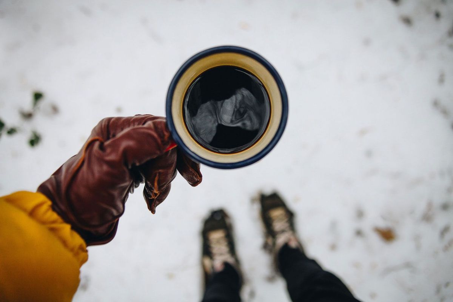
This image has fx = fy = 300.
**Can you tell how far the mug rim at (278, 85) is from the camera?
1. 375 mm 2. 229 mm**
2

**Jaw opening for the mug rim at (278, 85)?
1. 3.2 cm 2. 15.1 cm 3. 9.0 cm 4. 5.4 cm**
3

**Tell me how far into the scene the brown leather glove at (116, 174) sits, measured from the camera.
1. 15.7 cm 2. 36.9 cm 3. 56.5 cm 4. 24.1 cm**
4

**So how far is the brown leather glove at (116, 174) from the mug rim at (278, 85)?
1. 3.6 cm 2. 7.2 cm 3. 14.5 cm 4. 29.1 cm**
3

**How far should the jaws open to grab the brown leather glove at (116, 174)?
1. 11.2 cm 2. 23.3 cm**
1

